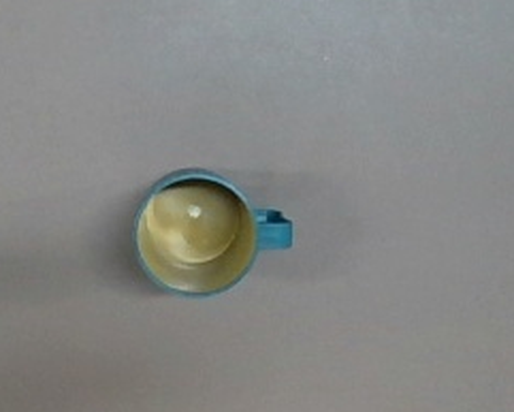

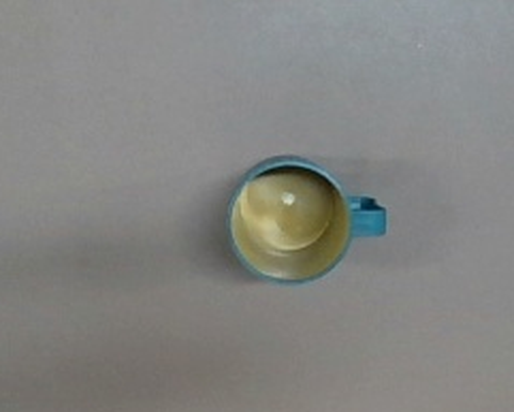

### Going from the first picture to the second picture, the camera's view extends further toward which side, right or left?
left

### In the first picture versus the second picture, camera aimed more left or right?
right

